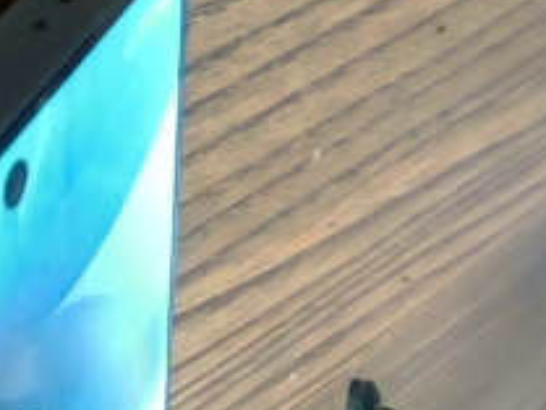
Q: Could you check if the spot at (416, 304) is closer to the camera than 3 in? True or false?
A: False
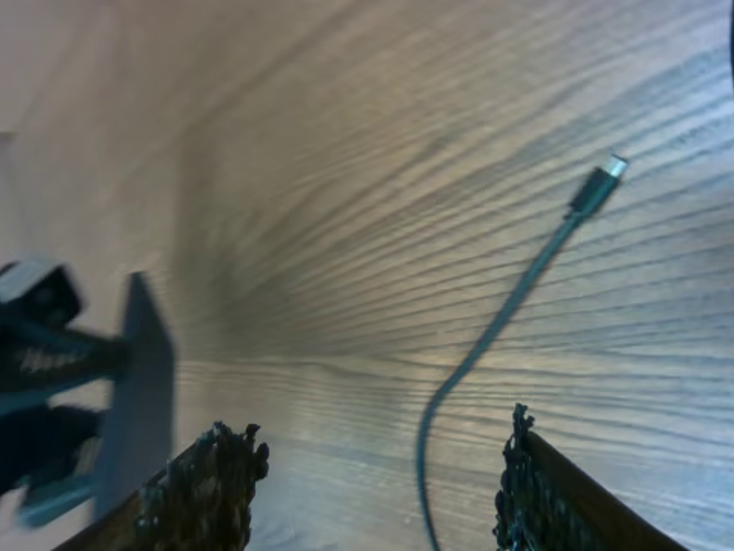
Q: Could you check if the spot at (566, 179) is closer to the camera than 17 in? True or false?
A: True
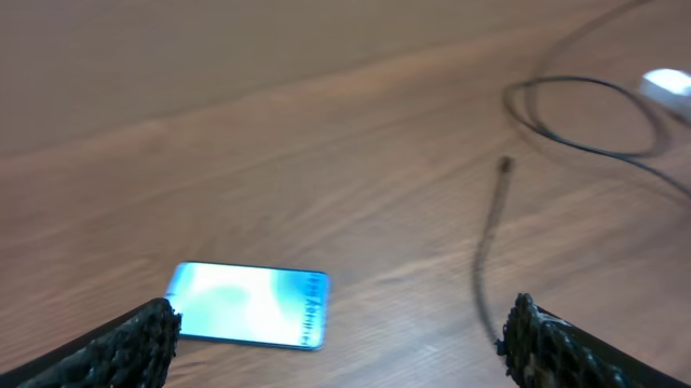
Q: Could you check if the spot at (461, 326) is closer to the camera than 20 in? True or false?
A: True
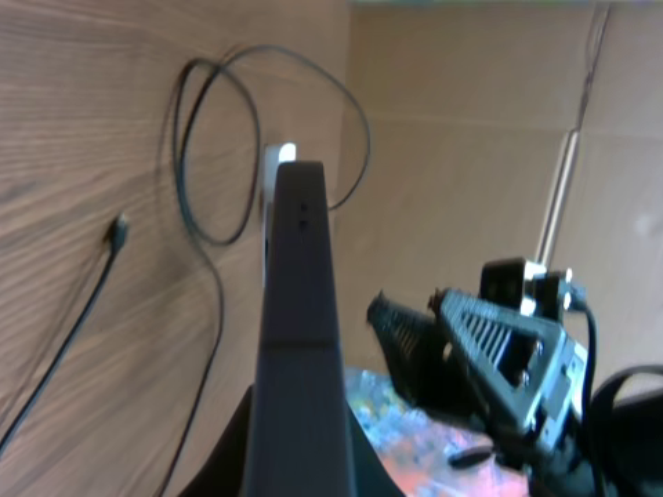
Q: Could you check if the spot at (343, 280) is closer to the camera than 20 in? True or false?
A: False
